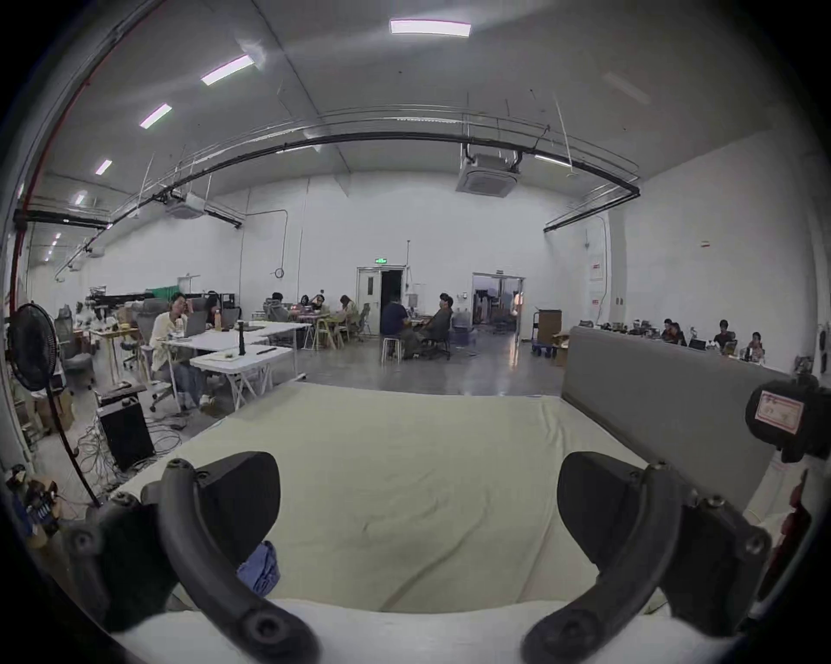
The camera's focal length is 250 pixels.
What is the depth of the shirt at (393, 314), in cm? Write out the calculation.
True size ≈ 55.4 cm
Opposite edges: (393, 302), (393, 334)
Size in the image = 334 - 302 = 32 px
Distance from the camera = focal length * true size / size in the image = 250 * 55.4 / 32 = 432.8 cm
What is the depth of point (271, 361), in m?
1.32
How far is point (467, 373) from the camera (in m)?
4.04
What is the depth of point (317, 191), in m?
6.81
